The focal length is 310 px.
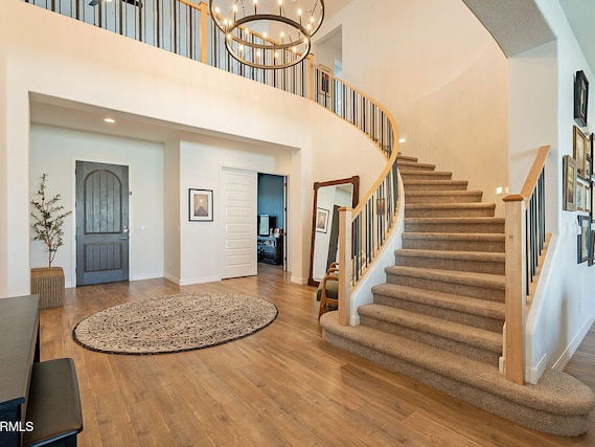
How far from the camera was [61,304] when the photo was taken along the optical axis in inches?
168

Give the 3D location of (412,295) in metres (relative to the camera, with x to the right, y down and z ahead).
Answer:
(1.09, 0.69, 2.95)

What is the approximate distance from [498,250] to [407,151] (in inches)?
125

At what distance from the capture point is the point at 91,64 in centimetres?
372

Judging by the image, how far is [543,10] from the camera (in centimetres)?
226

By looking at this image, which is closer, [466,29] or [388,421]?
[388,421]

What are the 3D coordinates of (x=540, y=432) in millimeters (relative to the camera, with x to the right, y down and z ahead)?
(1438, 1242, 1851)

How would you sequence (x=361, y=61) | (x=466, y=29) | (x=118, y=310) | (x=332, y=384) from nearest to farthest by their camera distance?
1. (x=332, y=384)
2. (x=118, y=310)
3. (x=466, y=29)
4. (x=361, y=61)

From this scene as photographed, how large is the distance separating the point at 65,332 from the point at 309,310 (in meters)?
2.82

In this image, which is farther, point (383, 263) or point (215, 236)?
point (215, 236)

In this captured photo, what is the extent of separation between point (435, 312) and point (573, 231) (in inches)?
60.0

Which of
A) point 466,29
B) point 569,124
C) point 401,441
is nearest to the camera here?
point 401,441

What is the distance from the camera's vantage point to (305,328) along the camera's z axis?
3525 mm

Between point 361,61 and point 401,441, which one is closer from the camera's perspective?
point 401,441

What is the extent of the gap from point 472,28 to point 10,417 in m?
6.74

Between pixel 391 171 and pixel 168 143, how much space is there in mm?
4678

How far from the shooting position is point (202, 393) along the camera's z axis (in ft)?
7.29

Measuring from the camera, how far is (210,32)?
314 inches

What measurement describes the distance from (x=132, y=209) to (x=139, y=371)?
4466mm

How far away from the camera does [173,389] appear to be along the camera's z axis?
2253 mm

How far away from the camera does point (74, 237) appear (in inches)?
219

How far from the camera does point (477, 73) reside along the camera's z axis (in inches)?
189

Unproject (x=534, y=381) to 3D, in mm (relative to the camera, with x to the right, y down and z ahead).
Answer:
(1521, 1013, 2000)
